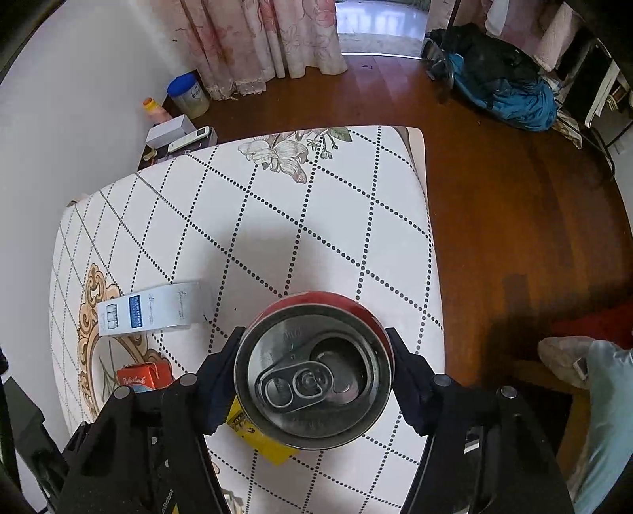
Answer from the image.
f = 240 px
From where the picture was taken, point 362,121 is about 723 mm away.
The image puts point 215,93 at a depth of 761 mm.
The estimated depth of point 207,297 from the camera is 200 mm.
